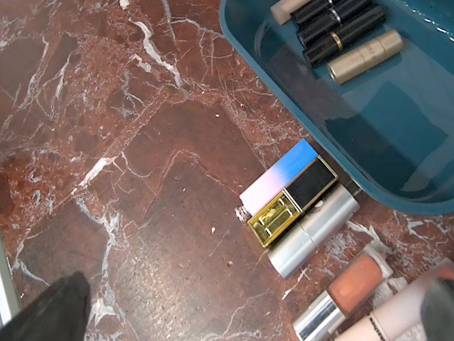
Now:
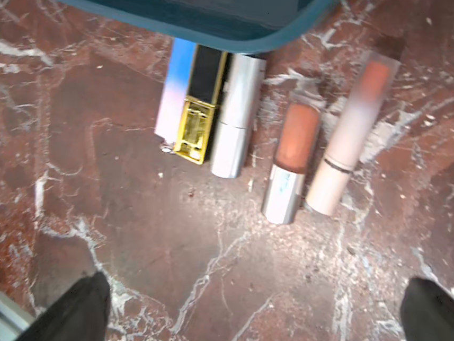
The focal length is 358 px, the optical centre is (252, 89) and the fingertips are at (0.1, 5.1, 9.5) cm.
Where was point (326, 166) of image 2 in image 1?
[368, 325]
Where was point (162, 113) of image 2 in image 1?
[255, 186]
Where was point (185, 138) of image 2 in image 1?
[263, 218]
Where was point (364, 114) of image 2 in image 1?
[421, 306]
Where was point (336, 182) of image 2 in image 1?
out of view
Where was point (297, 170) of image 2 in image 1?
[343, 310]
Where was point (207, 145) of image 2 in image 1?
[278, 236]
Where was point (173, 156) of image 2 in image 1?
[236, 223]
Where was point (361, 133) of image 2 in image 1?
[411, 319]
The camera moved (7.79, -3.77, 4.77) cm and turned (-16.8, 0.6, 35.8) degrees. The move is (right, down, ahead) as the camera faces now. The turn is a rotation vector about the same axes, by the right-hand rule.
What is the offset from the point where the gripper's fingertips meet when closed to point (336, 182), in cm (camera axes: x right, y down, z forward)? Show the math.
Same point in image 1: out of view, so can't triangulate
Estimated depth: about 20.5 cm
Right of the camera: about 4.8 cm
Down from the camera: about 5.0 cm
Offset = (right, down, depth) - fingertips = (4.8, 5.0, 20.5) - (0.1, 5.1, 9.5) = (4.7, -0.1, 11.0) cm
Between the fingers? no
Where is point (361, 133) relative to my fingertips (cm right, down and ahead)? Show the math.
Same point in image 1: (411, 319)
Lens distortion: small, but non-square pixels can throw off triangulation
Estimated depth: about 20.0 cm
Right of the camera: about 6.1 cm
Down from the camera: about 2.3 cm
Offset = (right, down, depth) - fingertips = (6.1, 2.3, 20.0) - (0.1, 5.1, 9.5) = (6.0, -2.8, 10.5) cm
Between the fingers? no
